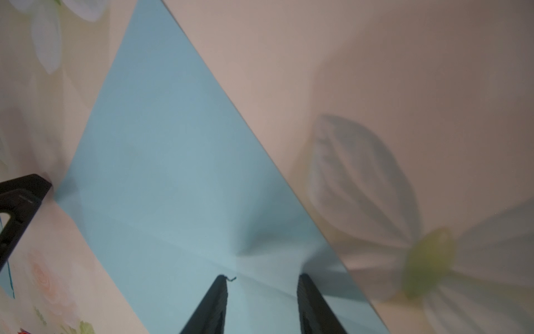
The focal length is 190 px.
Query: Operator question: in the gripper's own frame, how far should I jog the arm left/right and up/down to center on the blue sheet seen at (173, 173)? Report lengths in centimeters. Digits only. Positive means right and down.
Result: -5.5, -3.7
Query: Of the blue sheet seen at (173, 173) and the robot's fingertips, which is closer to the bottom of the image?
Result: the robot's fingertips
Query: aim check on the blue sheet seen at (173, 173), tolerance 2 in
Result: no
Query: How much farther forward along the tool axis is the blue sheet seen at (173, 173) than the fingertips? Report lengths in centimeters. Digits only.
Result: 3.9
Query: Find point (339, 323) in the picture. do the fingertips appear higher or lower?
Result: higher
